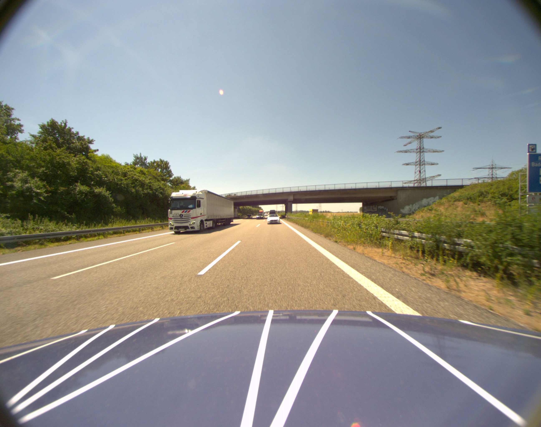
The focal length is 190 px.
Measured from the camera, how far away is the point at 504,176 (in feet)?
104

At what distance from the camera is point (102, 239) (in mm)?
14265

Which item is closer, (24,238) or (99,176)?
(24,238)

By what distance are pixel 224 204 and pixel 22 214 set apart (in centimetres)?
1688

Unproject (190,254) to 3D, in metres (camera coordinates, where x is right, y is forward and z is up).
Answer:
(-3.53, 8.22, -1.67)

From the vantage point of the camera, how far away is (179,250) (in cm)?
910

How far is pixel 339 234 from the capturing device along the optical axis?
11.6 metres

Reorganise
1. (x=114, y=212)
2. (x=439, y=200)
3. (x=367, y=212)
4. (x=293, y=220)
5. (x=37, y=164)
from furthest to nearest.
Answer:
(x=367, y=212) > (x=439, y=200) > (x=293, y=220) > (x=114, y=212) > (x=37, y=164)

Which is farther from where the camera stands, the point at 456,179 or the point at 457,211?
the point at 456,179

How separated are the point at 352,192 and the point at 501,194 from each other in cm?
2238

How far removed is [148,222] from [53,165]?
399 inches

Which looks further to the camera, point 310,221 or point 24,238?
point 310,221

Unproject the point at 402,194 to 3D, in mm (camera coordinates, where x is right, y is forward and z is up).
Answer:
(26706, 38715, 4289)

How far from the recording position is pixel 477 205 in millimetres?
29956

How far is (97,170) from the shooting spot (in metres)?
21.1

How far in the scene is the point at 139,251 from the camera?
9121mm

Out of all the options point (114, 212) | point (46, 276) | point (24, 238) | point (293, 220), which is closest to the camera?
point (46, 276)

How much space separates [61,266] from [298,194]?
152ft

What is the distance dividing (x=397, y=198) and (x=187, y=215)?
41.6 m

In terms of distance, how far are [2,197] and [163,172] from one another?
31.9 metres

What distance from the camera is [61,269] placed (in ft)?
20.7

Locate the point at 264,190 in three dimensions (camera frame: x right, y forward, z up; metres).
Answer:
(-1.93, 54.72, 7.27)

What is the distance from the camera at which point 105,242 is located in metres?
12.8
